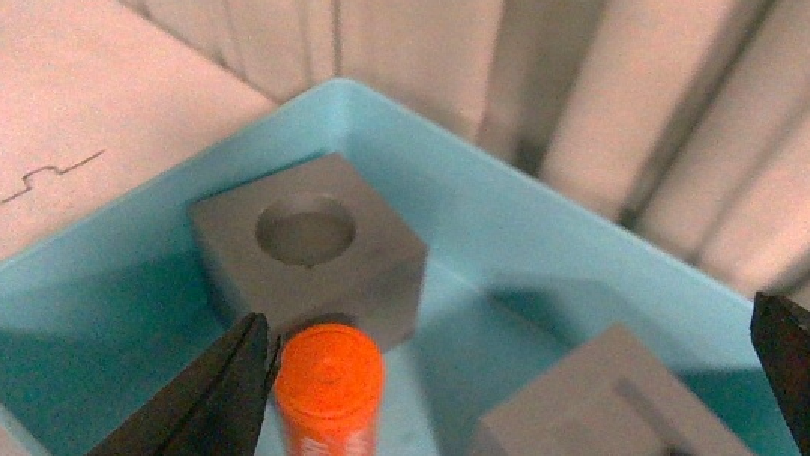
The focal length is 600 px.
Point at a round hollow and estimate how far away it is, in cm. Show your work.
Position in the image: (304, 229)
Edges: (256, 230), (355, 230)
Size in pixels = 355 − 256 = 99 px
Real size ≈ 5.2 cm
Depth = focal length × real size ÷ size in pixels = 600 × 5.2 ÷ 99 = 31.5 cm
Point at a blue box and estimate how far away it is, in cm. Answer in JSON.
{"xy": [75, 327], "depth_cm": 28.8}
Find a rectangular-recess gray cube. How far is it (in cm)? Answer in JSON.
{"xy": [607, 450], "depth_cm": 24.9}
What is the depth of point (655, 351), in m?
0.33
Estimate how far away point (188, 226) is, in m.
0.33
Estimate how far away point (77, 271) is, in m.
0.28
